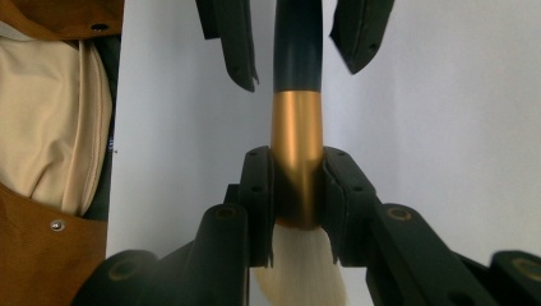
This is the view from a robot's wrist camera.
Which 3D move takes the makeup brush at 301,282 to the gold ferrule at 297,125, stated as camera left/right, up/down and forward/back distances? left 1 mm, up 45 mm, forward 3 mm
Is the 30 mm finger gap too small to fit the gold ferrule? no
